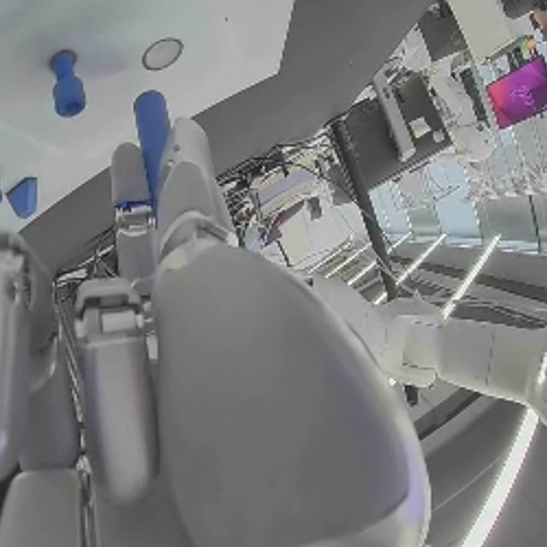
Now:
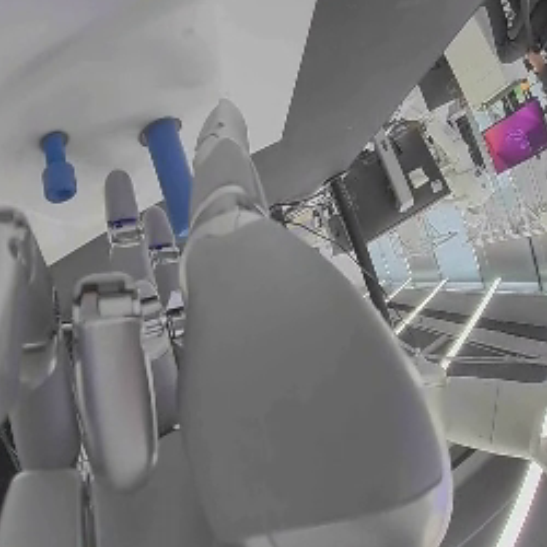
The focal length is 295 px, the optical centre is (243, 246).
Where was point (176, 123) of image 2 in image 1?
[177, 45]
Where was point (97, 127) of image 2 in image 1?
[104, 47]
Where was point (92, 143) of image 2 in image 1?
[100, 61]
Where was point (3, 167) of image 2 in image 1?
[14, 88]
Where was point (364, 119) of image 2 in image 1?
[363, 51]
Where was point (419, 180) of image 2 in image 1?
[420, 130]
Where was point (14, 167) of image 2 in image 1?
[25, 86]
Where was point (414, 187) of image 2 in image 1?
[416, 136]
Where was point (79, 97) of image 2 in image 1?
[89, 15]
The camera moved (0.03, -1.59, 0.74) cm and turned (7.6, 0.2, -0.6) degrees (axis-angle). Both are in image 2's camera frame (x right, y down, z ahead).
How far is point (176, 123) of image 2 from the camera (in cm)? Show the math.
In image 1: (177, 45)
Lens distortion: too large to triangulate
Depth ≈ 13.7 cm
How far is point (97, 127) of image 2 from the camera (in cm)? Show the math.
In image 1: (104, 47)
Lens distortion: too large to triangulate
Depth ≈ 11.2 cm
